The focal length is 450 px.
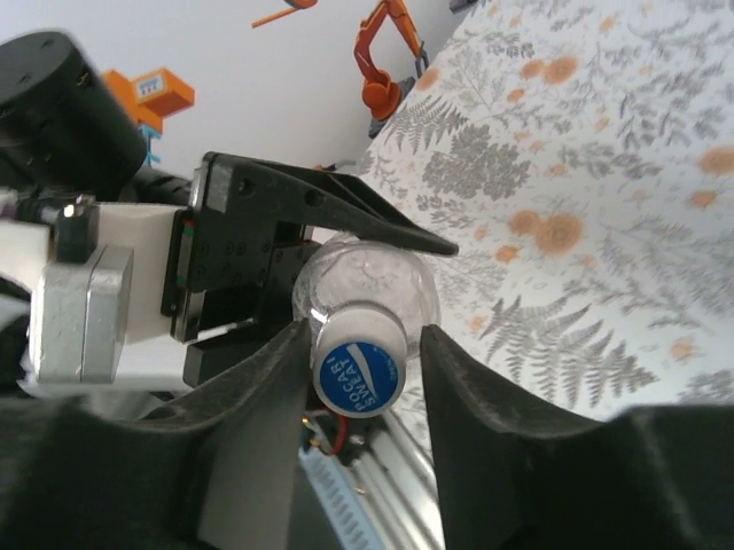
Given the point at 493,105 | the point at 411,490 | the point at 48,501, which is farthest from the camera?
the point at 493,105

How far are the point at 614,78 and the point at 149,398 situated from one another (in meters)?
0.878

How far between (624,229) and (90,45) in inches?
24.64

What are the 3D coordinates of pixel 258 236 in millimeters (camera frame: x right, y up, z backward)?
(-53, 18, -218)

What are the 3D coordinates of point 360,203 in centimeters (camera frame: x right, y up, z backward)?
(-0.4, 3.6, -23.3)

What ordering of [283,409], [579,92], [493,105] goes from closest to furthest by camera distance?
1. [283,409]
2. [579,92]
3. [493,105]

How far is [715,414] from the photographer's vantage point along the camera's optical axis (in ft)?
0.112

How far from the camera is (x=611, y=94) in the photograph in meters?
0.476

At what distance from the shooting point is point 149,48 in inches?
22.21

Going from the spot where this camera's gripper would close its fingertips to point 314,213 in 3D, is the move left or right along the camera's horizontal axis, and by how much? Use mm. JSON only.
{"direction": "left", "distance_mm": 23}

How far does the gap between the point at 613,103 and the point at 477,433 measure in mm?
507

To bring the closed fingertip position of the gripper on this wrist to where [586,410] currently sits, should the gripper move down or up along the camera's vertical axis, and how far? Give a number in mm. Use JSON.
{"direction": "down", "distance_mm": 95}

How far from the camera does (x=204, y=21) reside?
0.581 m

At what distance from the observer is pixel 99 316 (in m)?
0.148

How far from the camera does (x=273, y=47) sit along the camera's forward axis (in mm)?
640

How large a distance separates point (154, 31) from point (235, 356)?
20.90 inches

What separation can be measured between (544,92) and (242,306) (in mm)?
472

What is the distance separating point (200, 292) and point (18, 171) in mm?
107

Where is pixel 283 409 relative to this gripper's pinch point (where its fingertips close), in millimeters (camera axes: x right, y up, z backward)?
(-18, -12, 45)

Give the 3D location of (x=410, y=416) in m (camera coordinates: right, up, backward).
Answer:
(0.043, -0.152, -0.479)

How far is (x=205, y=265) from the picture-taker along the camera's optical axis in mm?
197

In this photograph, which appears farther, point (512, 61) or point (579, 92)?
point (512, 61)

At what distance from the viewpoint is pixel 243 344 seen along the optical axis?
20.8 centimetres

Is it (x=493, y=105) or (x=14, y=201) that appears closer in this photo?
(x=14, y=201)

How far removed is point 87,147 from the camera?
0.685ft

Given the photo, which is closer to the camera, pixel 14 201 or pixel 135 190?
pixel 14 201

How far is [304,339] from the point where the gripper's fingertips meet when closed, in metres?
0.023
